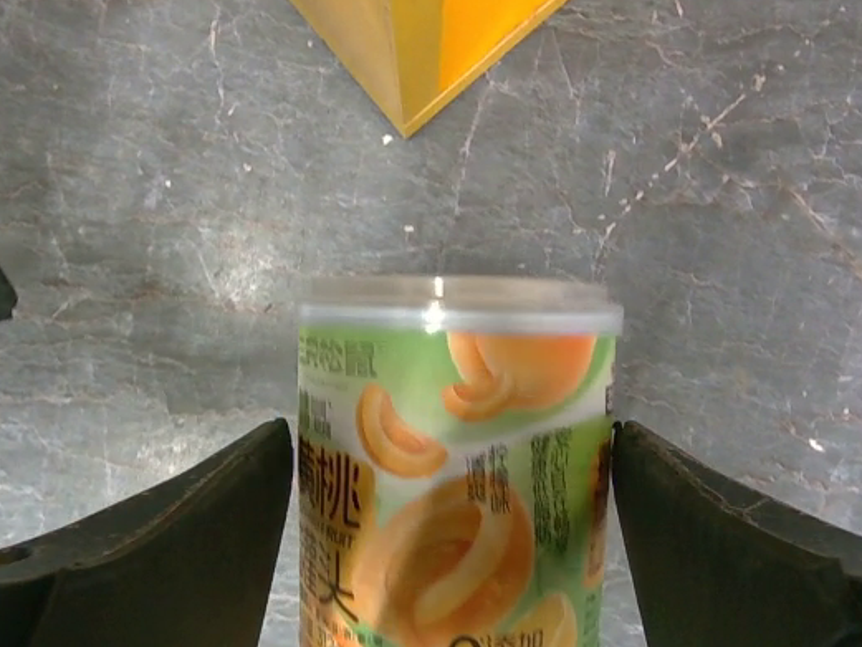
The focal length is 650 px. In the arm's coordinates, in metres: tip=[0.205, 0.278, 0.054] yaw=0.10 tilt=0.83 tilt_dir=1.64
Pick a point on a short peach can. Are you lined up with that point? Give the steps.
Short peach can: pixel (450, 502)
Where the gripper would land, going straight down: (450, 444)
Offset right in the picture ≈ -0.001 m
Offset up in the picture ≈ -0.006 m
Picture right, in the arm's axes = (cos(yaw), sin(yaw)) = (cos(0.10), sin(0.10)) = (0.995, 0.100)
Picture up, in the arm's axes = (-sin(yaw), cos(yaw)) = (-0.100, 0.995)
Move = offset right × picture right + offset up × picture up = -0.001 × (0.995, 0.100) + (-0.006) × (-0.100, 0.995) = (0.000, -0.006) m
Target = tip + move = (0.205, 0.278) + (0.000, -0.006) = (0.205, 0.272) m
Length of the move = √(0.000² + (-0.006)²) = 0.006 m
Lined up (within 0.02 m)? 0.006 < 0.02, so yes
